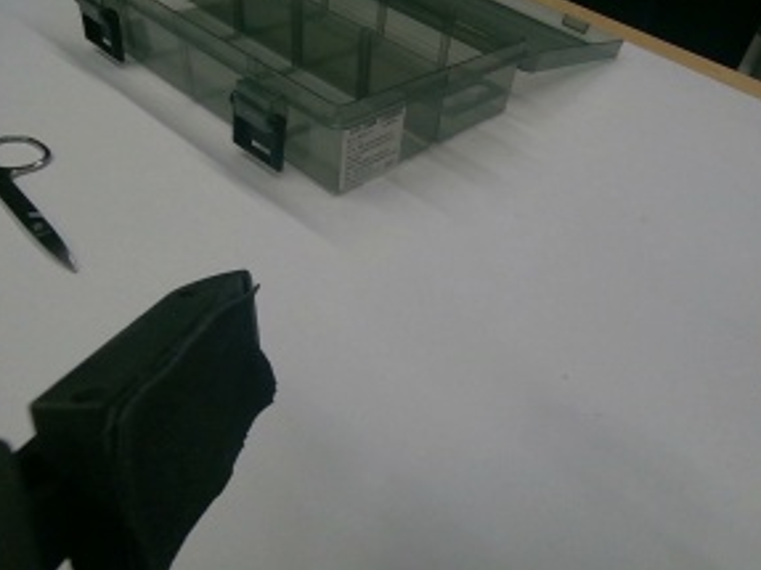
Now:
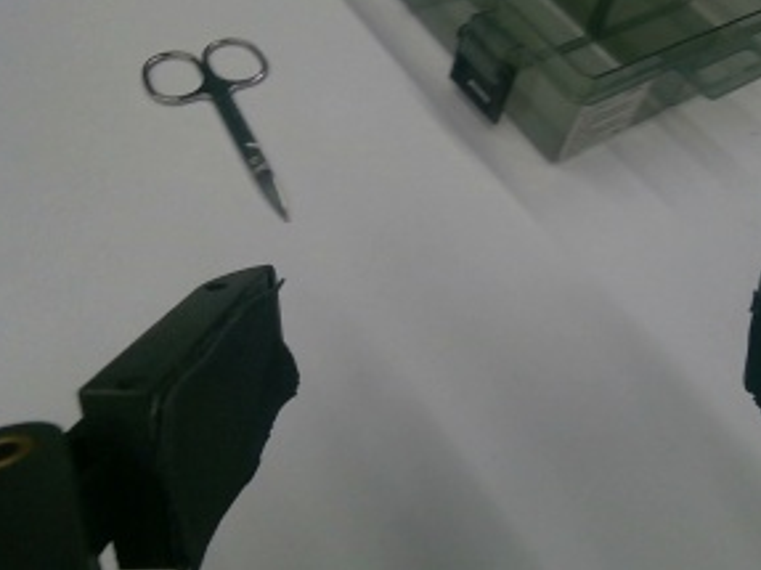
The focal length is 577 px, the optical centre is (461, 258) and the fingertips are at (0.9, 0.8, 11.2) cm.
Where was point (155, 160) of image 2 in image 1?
out of view
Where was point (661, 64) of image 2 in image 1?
[405, 97]
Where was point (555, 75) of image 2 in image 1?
[312, 109]
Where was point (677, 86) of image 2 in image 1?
[434, 121]
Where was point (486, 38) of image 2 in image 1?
[253, 96]
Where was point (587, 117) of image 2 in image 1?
[353, 145]
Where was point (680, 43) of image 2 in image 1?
[414, 79]
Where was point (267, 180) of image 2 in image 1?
[53, 242]
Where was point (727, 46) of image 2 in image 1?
[460, 82]
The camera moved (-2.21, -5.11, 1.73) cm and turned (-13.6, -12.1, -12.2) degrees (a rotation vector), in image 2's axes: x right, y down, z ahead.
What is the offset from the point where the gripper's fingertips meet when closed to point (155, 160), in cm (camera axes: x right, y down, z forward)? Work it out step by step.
Same point in image 1: out of view, so can't triangulate
Depth by eye: about 18.4 cm
Right of the camera = (x - centre x) * depth / focal length = (155 - 461) * 18.4 / 577 = -9.8 cm
Down from the camera = (y - centre y) * depth / focal length = (160 - 258) * 18.4 / 577 = -3.1 cm
Offset = (right, down, depth) - fingertips = (-9.8, -3.1, 18.4) - (0.9, 0.8, 11.2) = (-10.7, -3.9, 7.2) cm
Between the fingers? no
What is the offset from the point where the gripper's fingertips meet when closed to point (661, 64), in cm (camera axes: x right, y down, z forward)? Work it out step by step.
Same point in image 1: (405, 97)
Lens distortion: small
Without the rotation = (405, 97) rotated by (13.6, 12.1, 12.2) degrees = (583, -62)
Parallax in y = -62 - 64 = -126 px
Pixels from centre = -62 - 258 = -320 px
Depth = (focal length * move down - pixels from centre * move ahead) / parallax = (577 * (-5.11) - (-320) * 1.73) / (-126) = (-2948.47 - (-553.6)) / (-126) = -2394.87 / (-126) = 19.0 cm
Right of the camera = (x - centre x) * depth / focal length = (661 - 461) * 19.0 / 577 = 6.6 cm
Down from the camera = (y - centre y) * depth / focal length = (64 - 258) * 19.0 / 577 = -6.4 cm
Offset = (right, down, depth) - fingertips = (6.6, -6.4, 19.0) - (0.9, 0.8, 11.2) = (5.7, -7.2, 7.8) cm
Between the fingers? no
